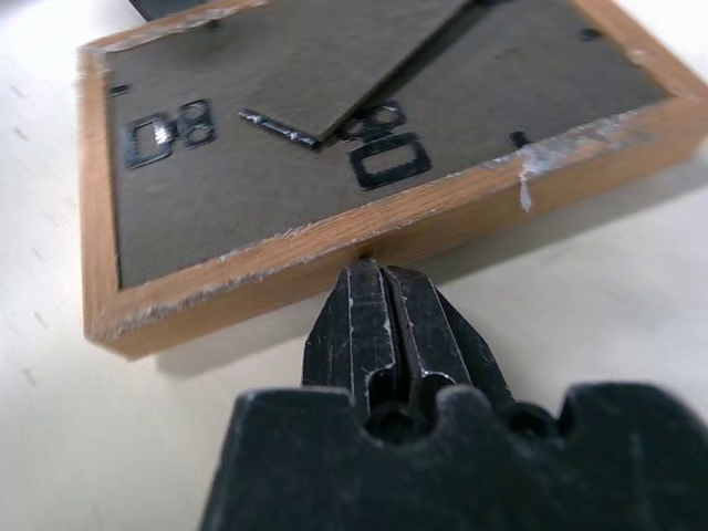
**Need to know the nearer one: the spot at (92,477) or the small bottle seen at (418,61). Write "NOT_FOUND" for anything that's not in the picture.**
NOT_FOUND

**How far does the spot at (695,220) lie from the point of view of this shot, in meters? Just the number.**
0.120

**Locate a grey-brown card strip with one point. Write "NOT_FOUND" for anything that's not in the picture.**
(331,62)

**Where along the depth axis is the spot at (508,40), counting from the camera, in meters? Just the number.**
0.139

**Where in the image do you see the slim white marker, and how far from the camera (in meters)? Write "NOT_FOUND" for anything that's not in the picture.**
NOT_FOUND

